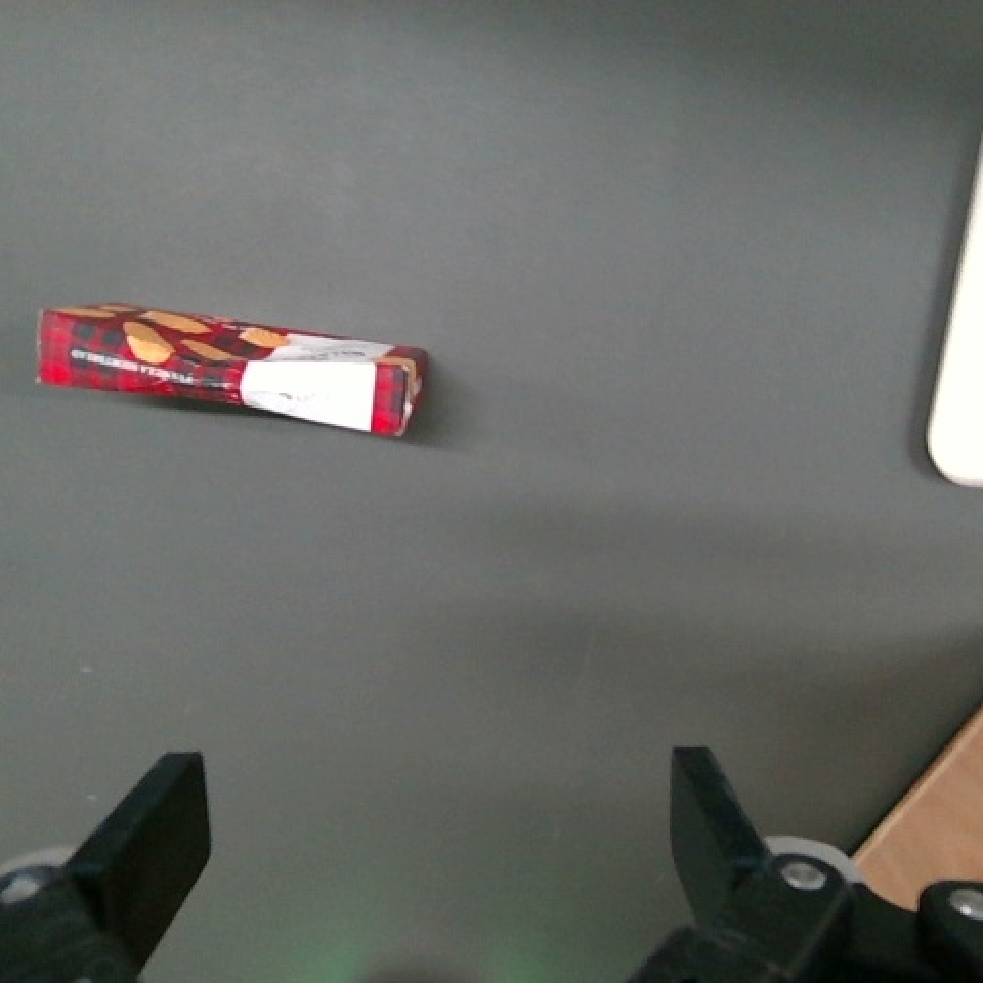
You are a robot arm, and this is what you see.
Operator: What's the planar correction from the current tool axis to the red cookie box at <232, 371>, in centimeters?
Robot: 13.2 centimeters left, then 7.7 centimeters up
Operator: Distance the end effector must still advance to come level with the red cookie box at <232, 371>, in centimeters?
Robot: 30.2 centimeters
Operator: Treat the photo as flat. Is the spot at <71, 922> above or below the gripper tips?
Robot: below
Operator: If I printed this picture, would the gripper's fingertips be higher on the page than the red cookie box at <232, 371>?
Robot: no
